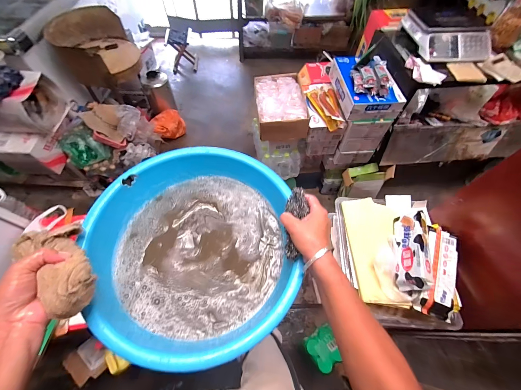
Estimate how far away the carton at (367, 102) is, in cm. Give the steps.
Opposite edges: (333, 58), (396, 117)
Actual size ≈ 45.2 cm
Apparent size = sqrt((396 - 333)^2 + (117 - 58)^2) = 86 px
Focal length ≈ 230 px
Depth = focal length * actual size / apparent size = 230 * 45.2 / 86 = 120.9 cm
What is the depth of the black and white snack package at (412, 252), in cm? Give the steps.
Opposite edges: (408, 211), (412, 295)
Actual size ≈ 24.3 cm
Apparent size = sqrt((412 - 408)^2 + (295 - 211)^2) = 84 px
Depth = focal length * actual size / apparent size = 230 * 24.3 / 84 = 66.5 cm
